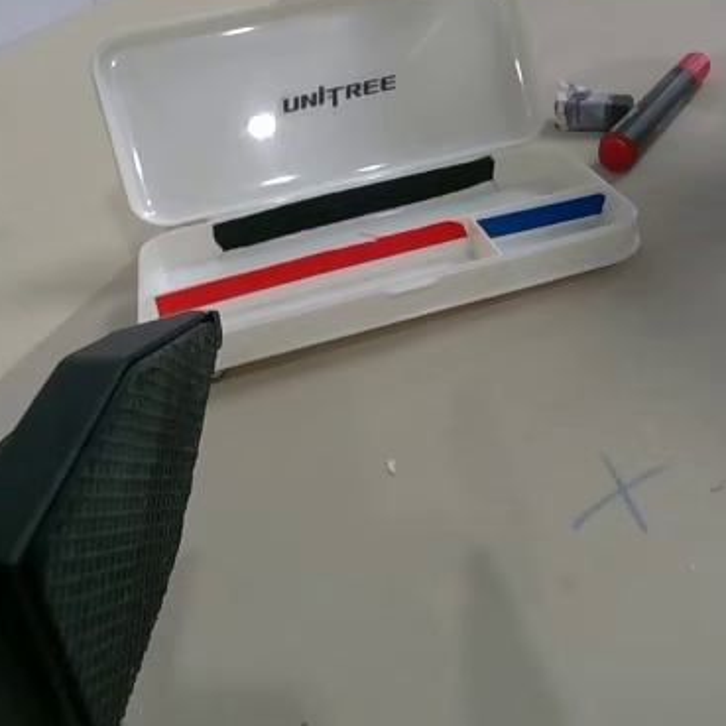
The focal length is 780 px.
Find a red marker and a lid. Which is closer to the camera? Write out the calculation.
Red marker: at (634, 132), depth ≈ 36.0 cm
Lid: at (319, 91), depth ≈ 32.3 cm
Comparison: 32.3 < 36.0
Answer: lid
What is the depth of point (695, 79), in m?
0.415
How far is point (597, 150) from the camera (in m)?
0.385
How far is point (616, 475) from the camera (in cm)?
21.5
